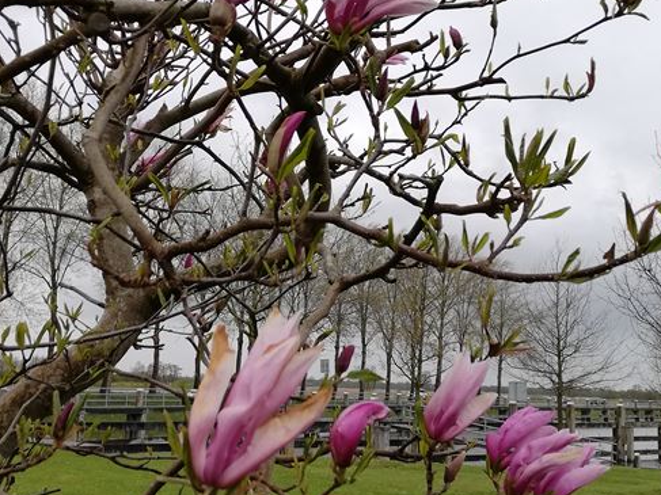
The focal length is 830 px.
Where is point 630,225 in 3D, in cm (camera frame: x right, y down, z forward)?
(36, -3, 104)

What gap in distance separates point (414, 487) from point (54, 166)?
37.3 ft

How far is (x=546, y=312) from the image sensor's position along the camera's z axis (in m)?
23.2

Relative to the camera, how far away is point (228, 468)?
67 centimetres

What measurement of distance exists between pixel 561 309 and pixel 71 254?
1309 centimetres

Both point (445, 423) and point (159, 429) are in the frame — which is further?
point (159, 429)

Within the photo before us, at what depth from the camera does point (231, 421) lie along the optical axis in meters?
0.64

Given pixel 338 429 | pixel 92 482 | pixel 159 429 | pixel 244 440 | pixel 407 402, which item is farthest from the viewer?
pixel 407 402

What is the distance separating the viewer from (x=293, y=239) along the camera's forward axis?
155 centimetres

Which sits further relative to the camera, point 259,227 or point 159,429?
point 159,429

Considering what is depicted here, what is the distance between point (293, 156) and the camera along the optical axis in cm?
115

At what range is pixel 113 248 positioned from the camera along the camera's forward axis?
299 cm

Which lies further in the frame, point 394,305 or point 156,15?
point 394,305

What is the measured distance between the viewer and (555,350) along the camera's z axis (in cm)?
2210

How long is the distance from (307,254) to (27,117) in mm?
1699

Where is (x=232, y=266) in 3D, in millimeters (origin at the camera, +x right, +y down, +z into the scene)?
(-247, 48, 2077)

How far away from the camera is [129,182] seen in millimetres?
2172

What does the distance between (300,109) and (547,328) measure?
21.7 meters

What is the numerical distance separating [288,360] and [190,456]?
0.13 metres

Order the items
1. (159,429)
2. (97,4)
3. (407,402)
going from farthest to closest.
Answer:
(407,402) > (159,429) > (97,4)

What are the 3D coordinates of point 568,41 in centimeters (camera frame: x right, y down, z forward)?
(77, -67, 276)

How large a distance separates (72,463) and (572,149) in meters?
13.6

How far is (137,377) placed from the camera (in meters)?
1.70
